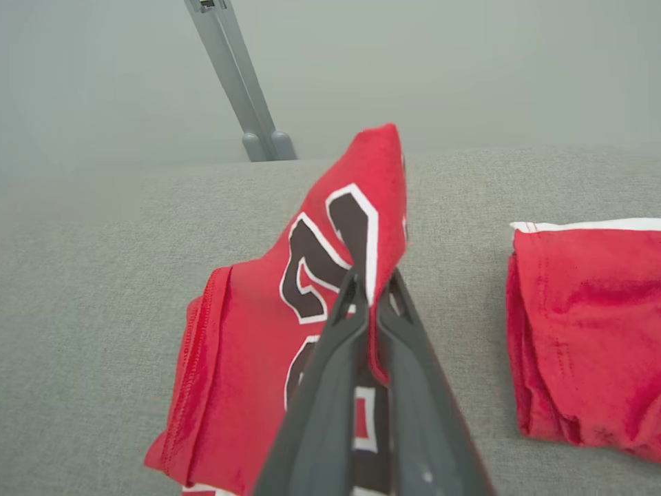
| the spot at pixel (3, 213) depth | 19 in. |
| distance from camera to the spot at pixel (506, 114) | 24 in. |
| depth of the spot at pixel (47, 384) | 11 in. |
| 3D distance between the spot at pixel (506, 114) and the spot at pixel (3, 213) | 32 in. |
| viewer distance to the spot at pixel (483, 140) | 26 in. |
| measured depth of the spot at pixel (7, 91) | 30 in. |
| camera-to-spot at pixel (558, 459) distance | 7 in. |
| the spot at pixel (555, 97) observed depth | 23 in. |
